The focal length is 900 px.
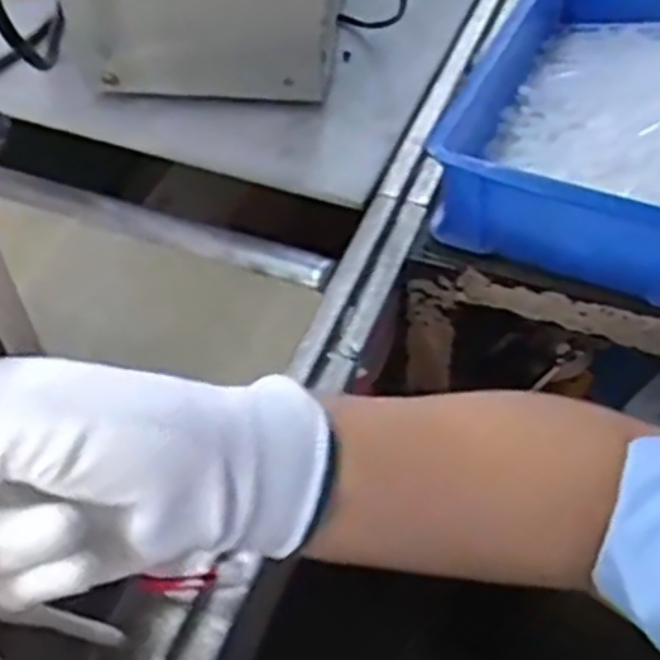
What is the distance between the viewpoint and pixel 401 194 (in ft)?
2.218

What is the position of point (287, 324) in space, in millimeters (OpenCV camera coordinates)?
(-28, -4, 599)

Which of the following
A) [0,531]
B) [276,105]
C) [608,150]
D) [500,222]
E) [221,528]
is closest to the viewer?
[0,531]

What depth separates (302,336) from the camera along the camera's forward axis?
0.598 meters

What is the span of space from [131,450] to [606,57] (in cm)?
58.1

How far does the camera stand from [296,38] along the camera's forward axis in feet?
2.266

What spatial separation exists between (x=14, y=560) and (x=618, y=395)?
0.745 meters

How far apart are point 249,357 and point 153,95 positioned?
0.267 m

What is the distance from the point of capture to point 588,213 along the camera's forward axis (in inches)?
21.23

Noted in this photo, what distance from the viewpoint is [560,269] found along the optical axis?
1.958 ft

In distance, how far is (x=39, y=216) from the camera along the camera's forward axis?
67.4cm

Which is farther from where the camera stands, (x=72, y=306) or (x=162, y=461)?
(x=72, y=306)

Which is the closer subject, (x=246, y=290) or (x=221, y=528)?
(x=221, y=528)

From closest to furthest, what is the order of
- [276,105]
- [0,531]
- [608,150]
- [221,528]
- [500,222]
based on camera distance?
1. [0,531]
2. [221,528]
3. [500,222]
4. [608,150]
5. [276,105]

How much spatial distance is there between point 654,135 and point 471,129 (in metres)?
0.134

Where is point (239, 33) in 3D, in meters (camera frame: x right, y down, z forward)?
(-0.069, -0.225, 0.679)

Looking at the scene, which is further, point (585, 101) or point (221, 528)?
point (585, 101)

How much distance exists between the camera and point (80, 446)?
10.84 inches

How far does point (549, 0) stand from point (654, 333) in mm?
300

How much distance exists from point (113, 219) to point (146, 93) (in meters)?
0.114

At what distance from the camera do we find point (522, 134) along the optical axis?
66.2 centimetres

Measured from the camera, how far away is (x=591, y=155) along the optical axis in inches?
25.27

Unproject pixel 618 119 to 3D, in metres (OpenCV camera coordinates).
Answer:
(0.214, -0.156, 0.656)
